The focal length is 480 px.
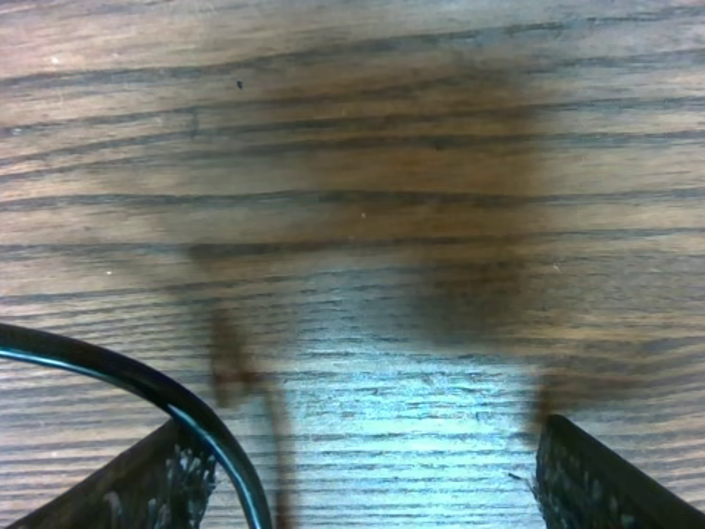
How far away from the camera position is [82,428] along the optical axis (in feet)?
0.38

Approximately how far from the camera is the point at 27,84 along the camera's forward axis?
8.8 cm

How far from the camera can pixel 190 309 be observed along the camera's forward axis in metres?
0.10

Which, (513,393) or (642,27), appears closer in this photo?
(642,27)

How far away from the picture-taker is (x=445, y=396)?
3.92 inches

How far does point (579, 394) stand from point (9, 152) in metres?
0.12

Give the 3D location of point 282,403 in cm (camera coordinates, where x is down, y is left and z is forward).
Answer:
(3.0, 1.5, 10.5)

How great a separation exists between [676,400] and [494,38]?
0.263ft

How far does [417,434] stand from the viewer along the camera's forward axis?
0.341 feet

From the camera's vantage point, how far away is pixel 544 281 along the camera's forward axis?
0.09 m

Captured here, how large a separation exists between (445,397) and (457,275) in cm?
2.8

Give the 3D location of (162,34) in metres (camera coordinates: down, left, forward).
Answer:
(-0.039, 0.032, 0.082)

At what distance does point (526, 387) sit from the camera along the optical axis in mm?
97

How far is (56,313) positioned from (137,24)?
0.06m

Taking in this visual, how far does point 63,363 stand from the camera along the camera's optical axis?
8.7 centimetres

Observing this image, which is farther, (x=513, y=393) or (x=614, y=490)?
(x=513, y=393)

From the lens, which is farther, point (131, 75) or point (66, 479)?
point (66, 479)

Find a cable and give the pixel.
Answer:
[125,366]
